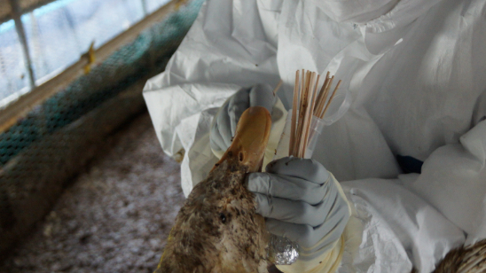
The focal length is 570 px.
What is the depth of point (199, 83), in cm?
91.3
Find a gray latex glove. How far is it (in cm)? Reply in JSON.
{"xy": [301, 204], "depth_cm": 58.3}
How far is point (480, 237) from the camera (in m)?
0.64
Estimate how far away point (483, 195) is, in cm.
63.5
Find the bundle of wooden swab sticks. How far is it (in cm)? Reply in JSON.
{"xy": [308, 108], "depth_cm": 66.5}
